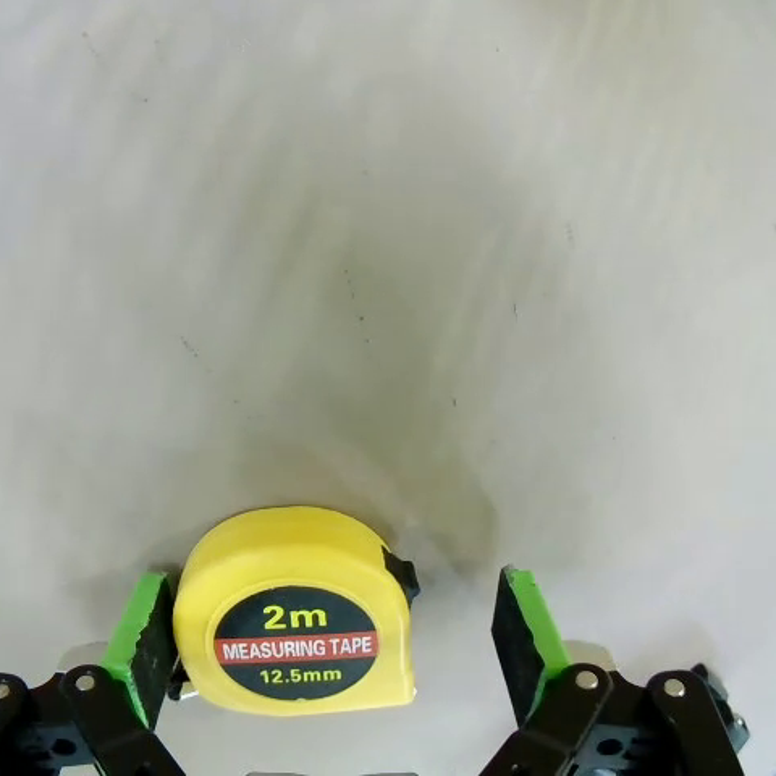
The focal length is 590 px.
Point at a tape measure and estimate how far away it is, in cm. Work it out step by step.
Pixel: (293, 597)
Opposite edges: (173, 611), (408, 611)
Size in the image = 408 - 173 = 235 px
Physical size ~ 5.5 cm
Distance = focal length * physical size / size in the image = 590 * 5.5 / 235 = 13.8 cm
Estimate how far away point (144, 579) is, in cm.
13.9
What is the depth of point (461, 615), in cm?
16.0
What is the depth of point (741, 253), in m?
0.12
